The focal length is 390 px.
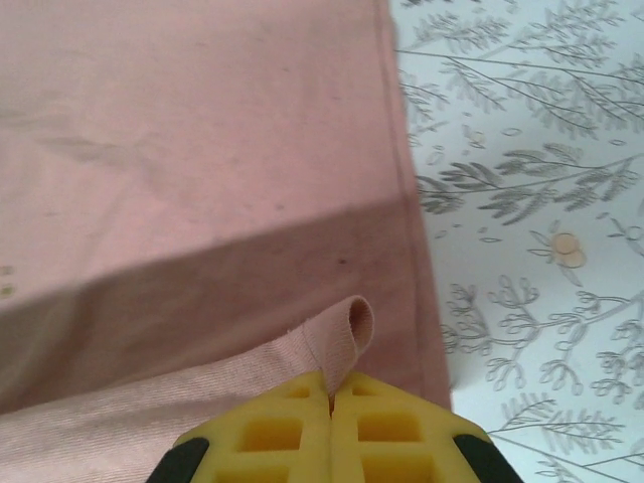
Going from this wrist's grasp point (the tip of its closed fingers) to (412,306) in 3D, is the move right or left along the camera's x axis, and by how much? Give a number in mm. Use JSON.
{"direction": "right", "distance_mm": 43}

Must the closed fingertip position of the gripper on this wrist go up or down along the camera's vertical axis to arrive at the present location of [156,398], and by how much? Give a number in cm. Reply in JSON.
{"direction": "down", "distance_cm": 4.0}

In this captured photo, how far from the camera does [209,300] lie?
8.93 inches

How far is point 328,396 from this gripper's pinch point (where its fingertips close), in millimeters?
17

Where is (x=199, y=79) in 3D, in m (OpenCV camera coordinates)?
(-0.080, -0.103, 0.250)

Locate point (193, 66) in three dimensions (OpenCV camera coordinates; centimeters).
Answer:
(-8.5, -11.3, 25.2)

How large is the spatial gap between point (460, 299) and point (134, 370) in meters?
0.189

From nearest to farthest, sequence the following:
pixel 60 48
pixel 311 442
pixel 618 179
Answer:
pixel 311 442 → pixel 618 179 → pixel 60 48

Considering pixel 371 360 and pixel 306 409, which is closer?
pixel 306 409

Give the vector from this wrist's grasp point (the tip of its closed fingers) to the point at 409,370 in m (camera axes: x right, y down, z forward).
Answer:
(0.040, 0.029, 0.101)

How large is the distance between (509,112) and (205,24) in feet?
0.643

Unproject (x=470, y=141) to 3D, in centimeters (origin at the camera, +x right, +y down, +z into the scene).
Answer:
(7.5, -5.2, 20.3)

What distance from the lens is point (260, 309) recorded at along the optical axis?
0.218m

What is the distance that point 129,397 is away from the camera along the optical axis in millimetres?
192

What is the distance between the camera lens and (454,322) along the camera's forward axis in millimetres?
193

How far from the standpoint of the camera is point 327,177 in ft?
0.721

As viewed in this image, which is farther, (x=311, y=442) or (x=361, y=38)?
(x=361, y=38)

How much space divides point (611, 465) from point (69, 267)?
0.314 meters

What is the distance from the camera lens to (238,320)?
220 mm

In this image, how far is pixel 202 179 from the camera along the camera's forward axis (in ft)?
0.785

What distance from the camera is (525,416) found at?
18.0cm

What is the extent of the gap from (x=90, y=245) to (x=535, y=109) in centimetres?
27.4

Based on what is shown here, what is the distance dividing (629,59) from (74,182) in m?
0.330

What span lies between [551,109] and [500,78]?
30 millimetres

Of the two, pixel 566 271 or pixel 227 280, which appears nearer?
pixel 566 271

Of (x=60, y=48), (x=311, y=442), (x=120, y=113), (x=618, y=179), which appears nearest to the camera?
(x=311, y=442)

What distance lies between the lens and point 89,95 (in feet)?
0.889
